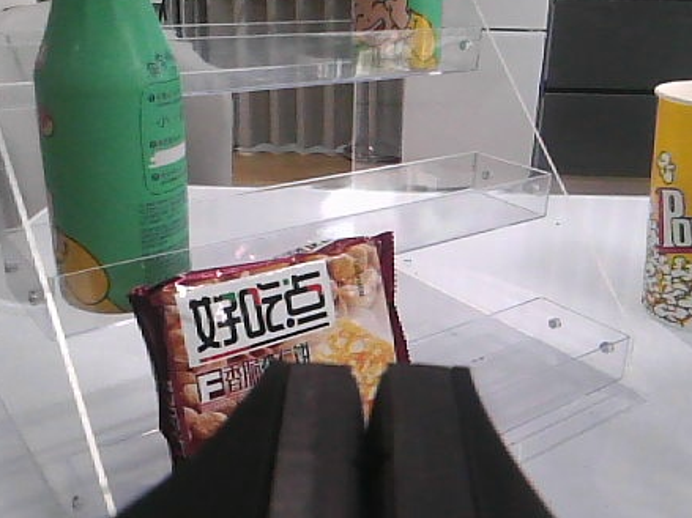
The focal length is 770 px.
What's the difference between how far the spot at column 145, row 391 is and how far the spot at column 248, row 438 is from the camera in inches? Round it. Tell me briefly.
Around 16 inches deeper.
Compare the depth of the spot at column 265, row 362 and the spot at column 513, row 503. Which is farther? Tell me briefly.
Farther: the spot at column 265, row 362
Tell me which of the spot at column 454, row 381 and the spot at column 57, row 273 sits nearer to the lens. Tell me briefly.
Closer: the spot at column 454, row 381
Tell me the distance from the camera to the spot at column 150, row 29. Give it in inches. Round it. Tell me briefly.
Depth: 14 inches.
